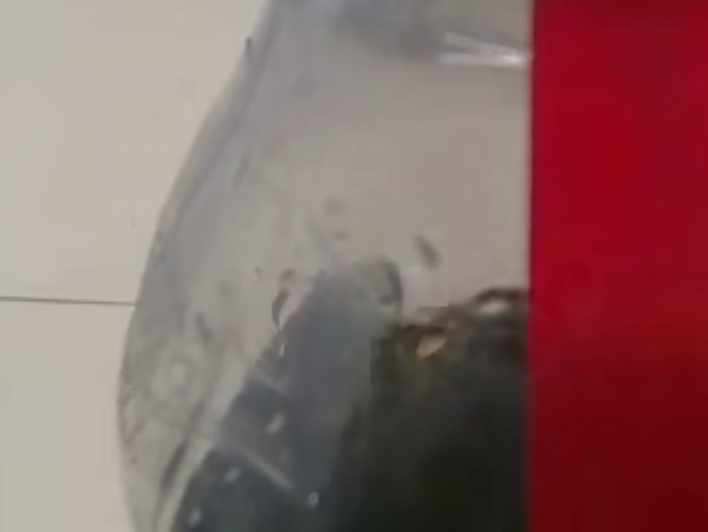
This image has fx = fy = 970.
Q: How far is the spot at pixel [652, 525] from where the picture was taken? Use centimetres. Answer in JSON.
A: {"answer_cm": 9.0}
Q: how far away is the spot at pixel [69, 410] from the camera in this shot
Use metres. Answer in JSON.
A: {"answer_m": 0.219}
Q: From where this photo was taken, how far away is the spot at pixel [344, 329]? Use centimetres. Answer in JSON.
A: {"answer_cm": 16.8}
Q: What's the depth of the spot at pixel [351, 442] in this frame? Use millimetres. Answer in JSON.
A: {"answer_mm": 128}
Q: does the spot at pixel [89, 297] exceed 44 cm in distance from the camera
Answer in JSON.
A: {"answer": false}
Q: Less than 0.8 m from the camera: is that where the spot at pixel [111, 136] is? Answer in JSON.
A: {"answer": true}
